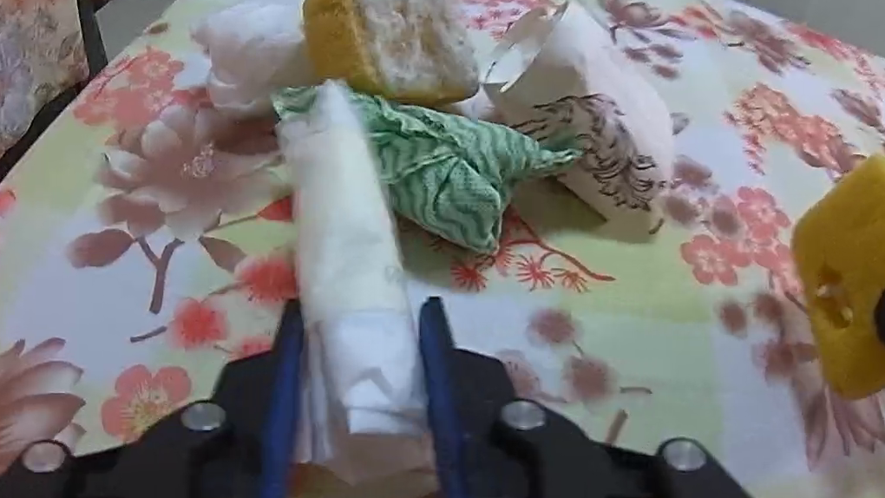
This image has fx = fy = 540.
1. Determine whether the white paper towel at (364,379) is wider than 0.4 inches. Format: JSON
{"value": true}
